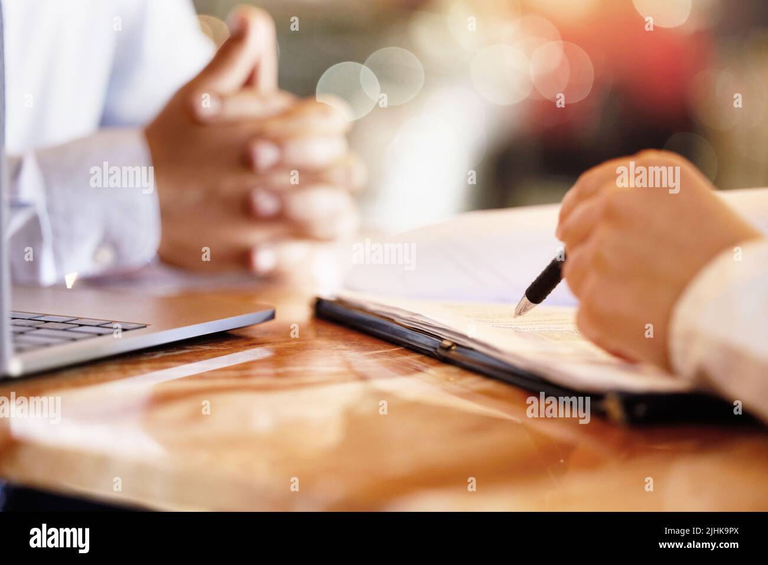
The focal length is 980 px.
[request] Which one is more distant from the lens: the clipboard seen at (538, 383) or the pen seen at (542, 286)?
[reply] Ranking the clipboard seen at (538, 383) and the pen seen at (542, 286) by depth, the farther comes out as the pen.
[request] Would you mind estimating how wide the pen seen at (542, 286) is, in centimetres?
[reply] The pen seen at (542, 286) is roughly 1.1 centimeters across.
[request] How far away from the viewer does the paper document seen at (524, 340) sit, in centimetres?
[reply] The paper document seen at (524, 340) appears at a camera distance of 50.1 centimeters.
